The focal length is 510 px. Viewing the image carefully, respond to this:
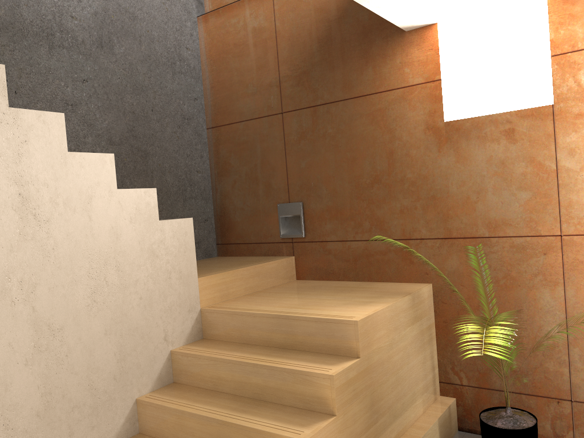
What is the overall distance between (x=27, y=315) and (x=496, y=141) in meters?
2.59

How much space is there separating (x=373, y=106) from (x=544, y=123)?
1048 mm

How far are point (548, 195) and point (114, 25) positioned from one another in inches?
119

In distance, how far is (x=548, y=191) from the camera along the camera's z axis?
9.13ft

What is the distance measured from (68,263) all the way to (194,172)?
187 centimetres

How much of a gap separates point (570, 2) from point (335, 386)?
2.31m

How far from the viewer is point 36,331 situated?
2203mm

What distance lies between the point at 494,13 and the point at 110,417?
3069mm

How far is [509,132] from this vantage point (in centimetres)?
288

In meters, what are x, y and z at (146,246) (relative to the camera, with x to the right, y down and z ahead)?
(-0.78, 0.14, 2.70)

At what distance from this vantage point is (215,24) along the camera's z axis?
410 centimetres

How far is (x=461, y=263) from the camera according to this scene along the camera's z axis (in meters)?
3.09

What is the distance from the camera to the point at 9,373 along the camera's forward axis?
211 centimetres

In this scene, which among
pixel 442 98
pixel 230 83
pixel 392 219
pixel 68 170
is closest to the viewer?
pixel 68 170

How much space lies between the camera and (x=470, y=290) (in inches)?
121

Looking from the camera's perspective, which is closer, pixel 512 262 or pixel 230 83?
pixel 512 262

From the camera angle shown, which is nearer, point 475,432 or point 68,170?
point 68,170

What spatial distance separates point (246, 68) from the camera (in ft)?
13.0

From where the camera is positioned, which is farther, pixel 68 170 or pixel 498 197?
pixel 498 197

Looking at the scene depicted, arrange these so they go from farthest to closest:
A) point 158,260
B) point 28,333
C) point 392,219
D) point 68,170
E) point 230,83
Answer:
point 230,83, point 392,219, point 158,260, point 68,170, point 28,333

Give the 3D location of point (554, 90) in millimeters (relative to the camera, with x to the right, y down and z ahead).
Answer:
(1417, -692, 2734)

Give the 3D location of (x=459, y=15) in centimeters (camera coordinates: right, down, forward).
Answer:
(98, -120, 298)

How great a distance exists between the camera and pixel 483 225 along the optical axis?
2997mm
